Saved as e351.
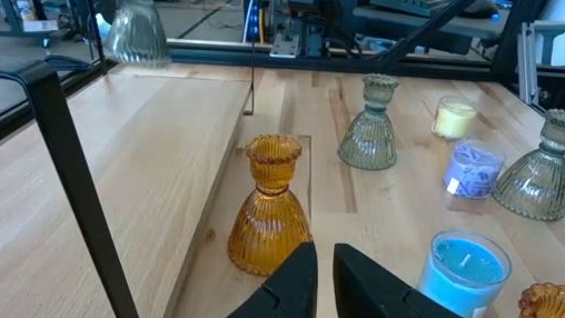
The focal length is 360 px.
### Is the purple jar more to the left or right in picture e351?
right

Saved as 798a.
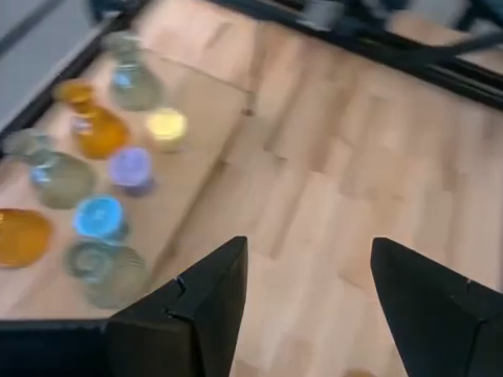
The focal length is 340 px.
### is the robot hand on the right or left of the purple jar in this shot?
right

